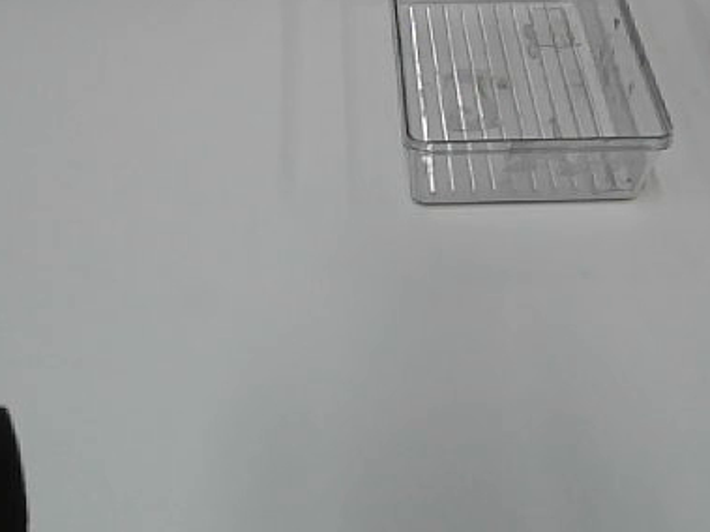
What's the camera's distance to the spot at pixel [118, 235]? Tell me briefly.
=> The spot at pixel [118, 235] has a depth from the camera of 465 mm.
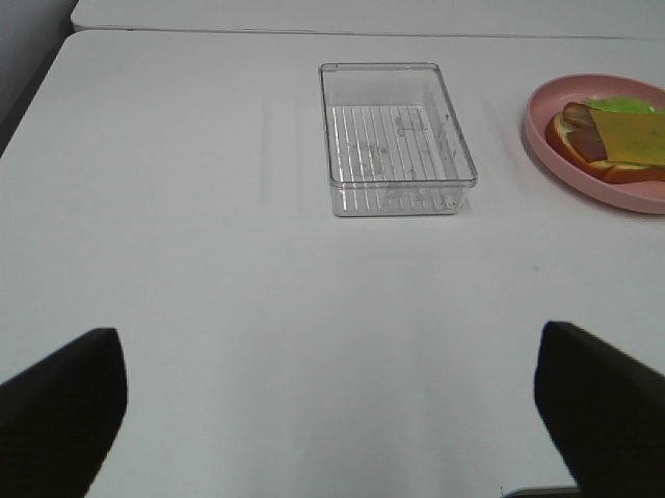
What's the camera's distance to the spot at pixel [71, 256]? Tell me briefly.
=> The spot at pixel [71, 256] has a depth from the camera of 438 mm.
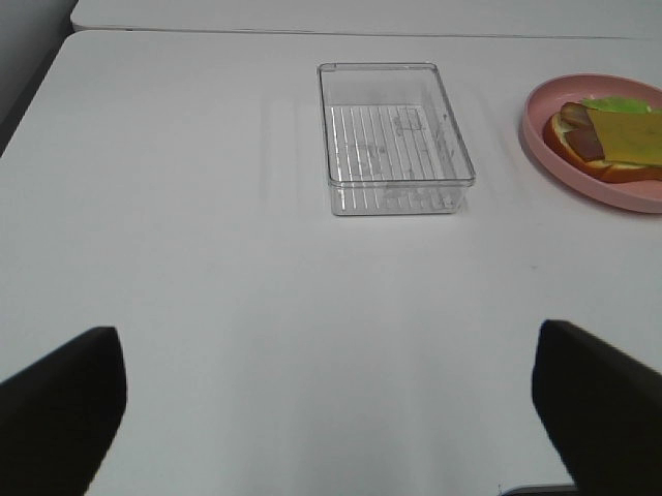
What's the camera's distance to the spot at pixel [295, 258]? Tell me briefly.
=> The spot at pixel [295, 258] has a depth from the camera of 446 mm.
